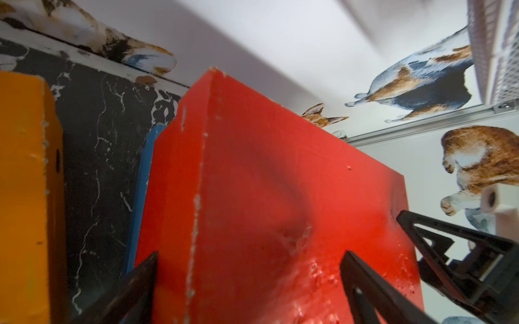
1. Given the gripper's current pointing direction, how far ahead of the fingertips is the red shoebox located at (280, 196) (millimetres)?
18 millimetres along the approach axis.
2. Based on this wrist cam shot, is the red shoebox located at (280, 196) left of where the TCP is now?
No.
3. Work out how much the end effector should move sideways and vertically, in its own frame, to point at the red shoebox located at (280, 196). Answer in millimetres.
Move the gripper 15 millimetres right and 25 millimetres up.
